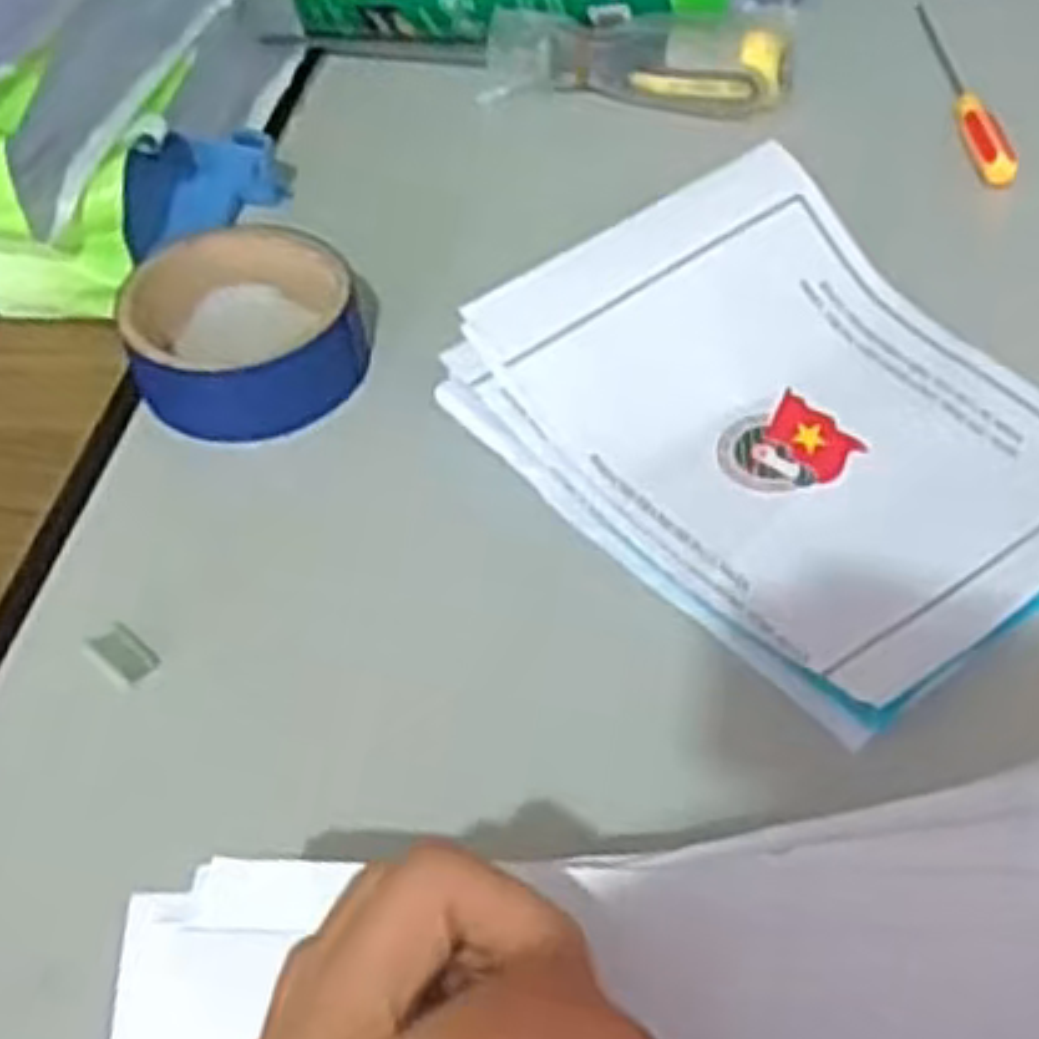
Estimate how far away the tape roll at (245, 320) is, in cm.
56.1
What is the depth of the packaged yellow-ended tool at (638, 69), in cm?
68.1
